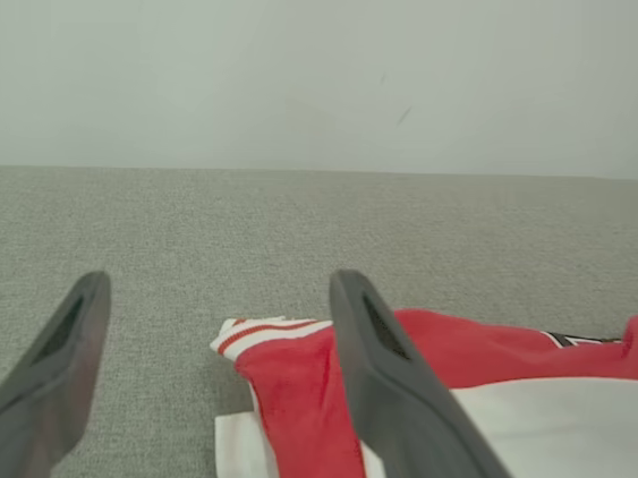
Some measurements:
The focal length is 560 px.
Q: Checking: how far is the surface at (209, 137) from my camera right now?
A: Approximately 52.5 cm.
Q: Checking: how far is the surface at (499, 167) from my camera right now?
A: Approximately 63.0 cm.
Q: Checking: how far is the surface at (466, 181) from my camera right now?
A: Approximately 42.9 cm.
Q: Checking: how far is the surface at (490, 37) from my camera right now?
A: Approximately 55.9 cm.
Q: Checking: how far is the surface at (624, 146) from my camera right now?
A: Approximately 66.0 cm.
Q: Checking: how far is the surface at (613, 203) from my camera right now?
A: Approximately 43.6 cm.
